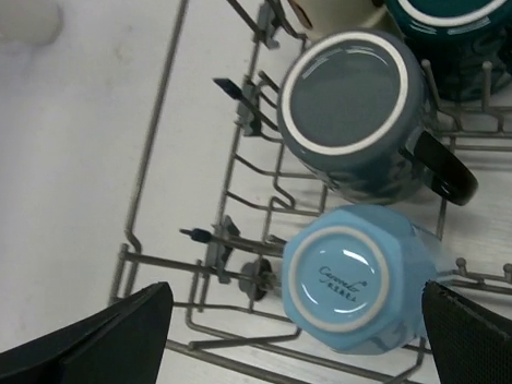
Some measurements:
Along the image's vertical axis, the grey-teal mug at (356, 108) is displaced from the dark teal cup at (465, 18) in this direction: down.
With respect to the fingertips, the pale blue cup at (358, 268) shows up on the right side of the frame.
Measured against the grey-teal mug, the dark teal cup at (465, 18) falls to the right in the image.
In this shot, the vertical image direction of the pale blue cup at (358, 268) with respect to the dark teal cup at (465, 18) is down.
